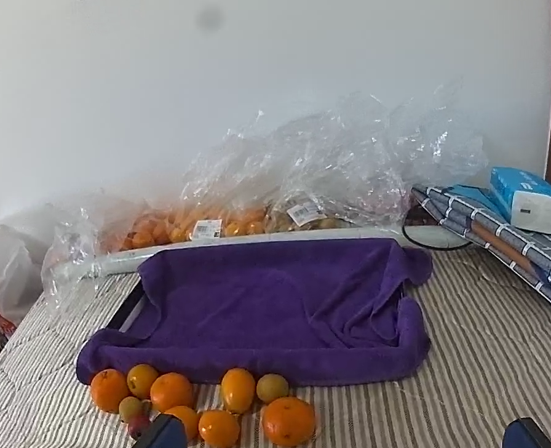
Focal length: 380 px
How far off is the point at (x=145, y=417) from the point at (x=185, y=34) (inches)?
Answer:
about 22.4 inches
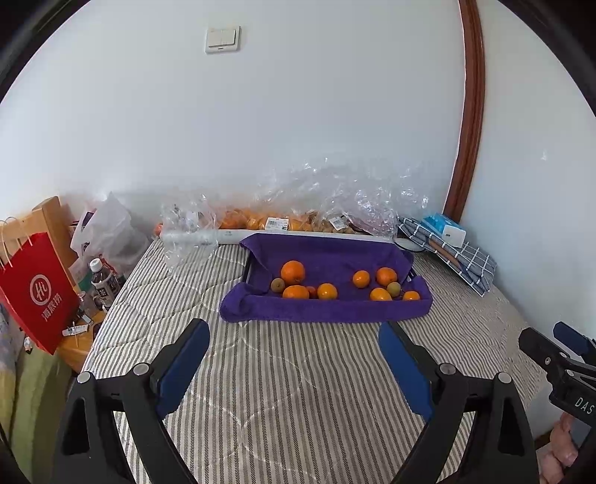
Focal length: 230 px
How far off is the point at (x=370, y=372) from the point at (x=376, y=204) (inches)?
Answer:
about 17.0 inches
